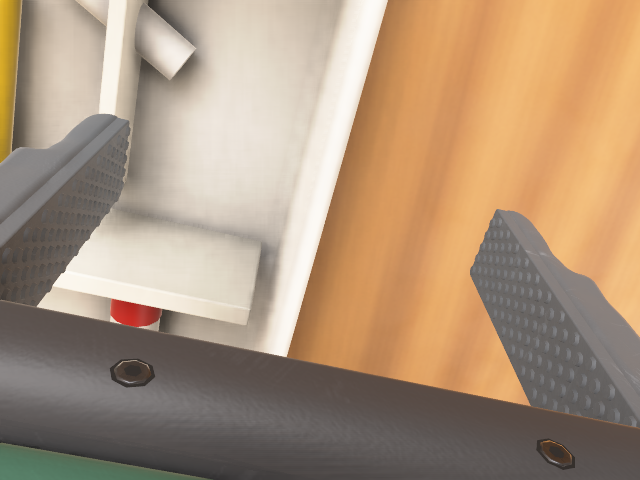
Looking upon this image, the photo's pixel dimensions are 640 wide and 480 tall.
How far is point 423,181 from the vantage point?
275mm

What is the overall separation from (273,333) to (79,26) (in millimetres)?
142

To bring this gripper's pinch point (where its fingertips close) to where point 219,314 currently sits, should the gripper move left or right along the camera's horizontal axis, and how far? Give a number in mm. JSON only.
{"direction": "left", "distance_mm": 35}

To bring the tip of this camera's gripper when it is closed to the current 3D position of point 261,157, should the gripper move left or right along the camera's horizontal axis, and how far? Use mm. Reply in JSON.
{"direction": "left", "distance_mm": 22}

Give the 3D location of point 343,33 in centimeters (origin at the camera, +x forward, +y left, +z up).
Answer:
(19.1, -0.7, 6.4)

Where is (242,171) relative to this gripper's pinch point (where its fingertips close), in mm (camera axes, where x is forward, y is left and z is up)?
(78, 30, 18)

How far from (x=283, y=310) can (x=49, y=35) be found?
0.145 m

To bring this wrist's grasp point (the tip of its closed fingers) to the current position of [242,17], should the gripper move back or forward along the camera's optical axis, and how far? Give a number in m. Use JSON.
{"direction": "forward", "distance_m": 0.049}

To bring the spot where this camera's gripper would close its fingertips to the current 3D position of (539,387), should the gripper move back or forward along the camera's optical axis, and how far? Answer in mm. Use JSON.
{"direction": "back", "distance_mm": 47}

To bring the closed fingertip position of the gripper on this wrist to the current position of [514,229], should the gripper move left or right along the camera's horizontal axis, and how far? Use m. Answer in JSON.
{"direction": "right", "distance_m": 0.058}

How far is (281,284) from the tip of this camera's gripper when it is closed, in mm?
42

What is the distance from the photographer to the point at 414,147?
0.268 m

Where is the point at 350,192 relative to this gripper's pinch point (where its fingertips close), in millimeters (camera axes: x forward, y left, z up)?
(92, -17, 10)

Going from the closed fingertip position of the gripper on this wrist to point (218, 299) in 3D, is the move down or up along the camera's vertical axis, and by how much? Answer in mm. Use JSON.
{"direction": "down", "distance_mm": 34}

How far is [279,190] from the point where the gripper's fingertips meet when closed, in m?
0.083

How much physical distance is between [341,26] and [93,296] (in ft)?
0.571

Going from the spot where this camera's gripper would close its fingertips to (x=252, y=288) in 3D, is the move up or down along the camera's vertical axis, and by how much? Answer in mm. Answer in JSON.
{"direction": "down", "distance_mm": 31}

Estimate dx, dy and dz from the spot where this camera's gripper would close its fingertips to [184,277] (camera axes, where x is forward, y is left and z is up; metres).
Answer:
(0.050, 0.049, -0.026)

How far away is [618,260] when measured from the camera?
0.294 m

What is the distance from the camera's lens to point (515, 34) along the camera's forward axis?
0.811 ft
